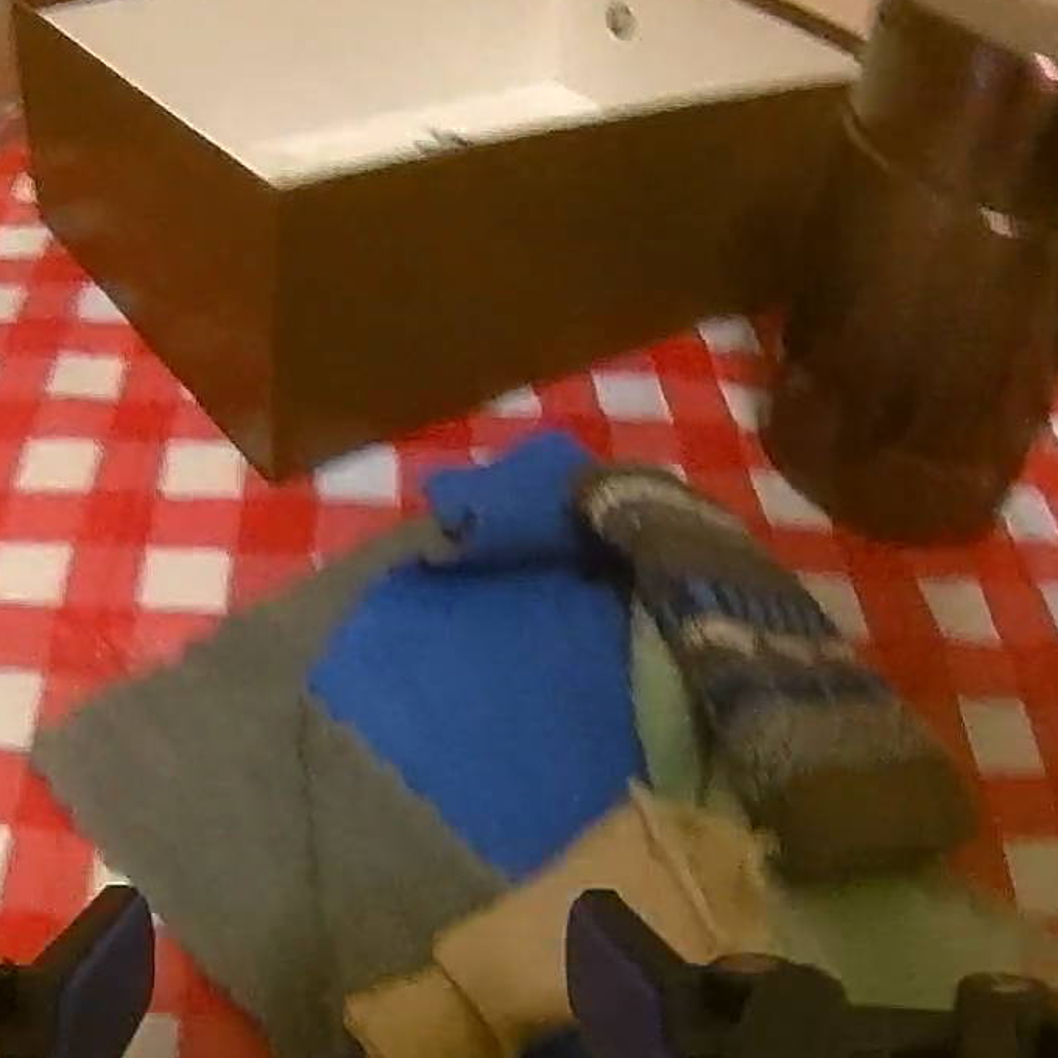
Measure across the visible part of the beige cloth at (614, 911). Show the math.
Actual size ≈ 10.0 cm
Edges: (361, 1042), (756, 839)
Size in pixels = √((756 - 361)² + (1042 - 839)²) = 444 px
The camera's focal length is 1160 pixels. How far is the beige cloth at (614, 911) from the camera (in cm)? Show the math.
Distance = focal length × actual size / size in pixels = 1160 × 10.0 / 444 = 26.1 cm
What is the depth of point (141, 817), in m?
0.315
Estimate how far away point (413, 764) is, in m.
0.320
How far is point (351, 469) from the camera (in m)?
0.415
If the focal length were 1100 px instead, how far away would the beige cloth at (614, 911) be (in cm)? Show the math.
Distance = focal length × actual size / size in pixels = 1100 × 10.0 / 444 = 24.8 cm
